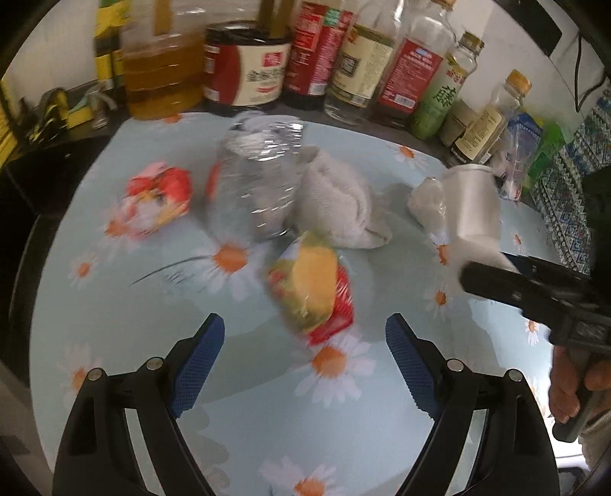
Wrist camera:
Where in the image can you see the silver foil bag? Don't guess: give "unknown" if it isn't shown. (260, 183)
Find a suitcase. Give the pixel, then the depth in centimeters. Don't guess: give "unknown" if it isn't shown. unknown
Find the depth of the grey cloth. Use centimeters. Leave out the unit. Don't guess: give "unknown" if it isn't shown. 15
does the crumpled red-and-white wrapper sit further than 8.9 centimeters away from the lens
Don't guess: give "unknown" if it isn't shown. Yes.
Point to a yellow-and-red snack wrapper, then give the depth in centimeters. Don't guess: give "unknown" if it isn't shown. (313, 293), 14 centimeters
